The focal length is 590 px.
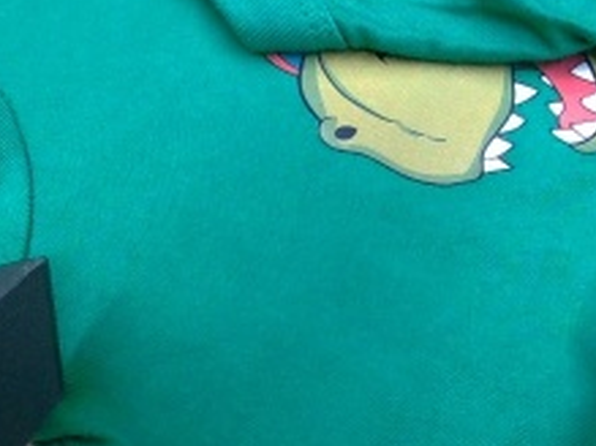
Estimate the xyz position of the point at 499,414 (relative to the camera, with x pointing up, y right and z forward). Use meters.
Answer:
(-0.030, 0.032, 0.092)

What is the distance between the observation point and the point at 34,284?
0.078 meters

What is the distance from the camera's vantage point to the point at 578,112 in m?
0.120

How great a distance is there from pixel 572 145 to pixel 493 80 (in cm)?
2.1

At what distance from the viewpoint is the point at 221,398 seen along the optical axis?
0.093m

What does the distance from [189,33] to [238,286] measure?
0.198ft

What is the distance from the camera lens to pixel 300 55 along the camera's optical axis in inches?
5.01

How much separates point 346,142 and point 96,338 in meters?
0.059

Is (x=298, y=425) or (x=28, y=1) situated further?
(x=28, y=1)

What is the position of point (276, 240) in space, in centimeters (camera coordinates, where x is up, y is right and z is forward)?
(-0.3, -0.4, 10.6)

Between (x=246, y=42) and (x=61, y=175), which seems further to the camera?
(x=246, y=42)

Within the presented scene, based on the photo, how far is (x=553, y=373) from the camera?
96 mm

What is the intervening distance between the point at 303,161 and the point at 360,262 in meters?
0.023

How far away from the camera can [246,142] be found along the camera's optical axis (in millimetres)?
116

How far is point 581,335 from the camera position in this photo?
9.9cm

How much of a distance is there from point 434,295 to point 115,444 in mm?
57

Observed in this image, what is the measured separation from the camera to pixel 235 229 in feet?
0.351

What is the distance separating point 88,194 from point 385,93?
0.062 meters

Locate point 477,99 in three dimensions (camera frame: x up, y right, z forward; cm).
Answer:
(2.5, 3.7, 12.2)

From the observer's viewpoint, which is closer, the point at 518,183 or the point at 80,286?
the point at 80,286

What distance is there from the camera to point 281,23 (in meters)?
0.124
